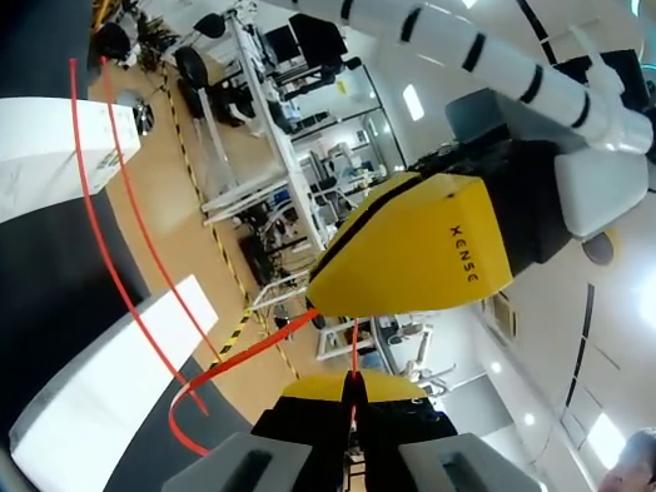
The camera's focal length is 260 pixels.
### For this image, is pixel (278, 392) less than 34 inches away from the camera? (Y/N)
N

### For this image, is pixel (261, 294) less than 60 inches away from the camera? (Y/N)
N

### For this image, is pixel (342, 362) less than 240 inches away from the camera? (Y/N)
Y

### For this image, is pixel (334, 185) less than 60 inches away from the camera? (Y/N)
N

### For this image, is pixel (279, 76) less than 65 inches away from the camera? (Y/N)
N

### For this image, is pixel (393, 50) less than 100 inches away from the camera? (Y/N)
N

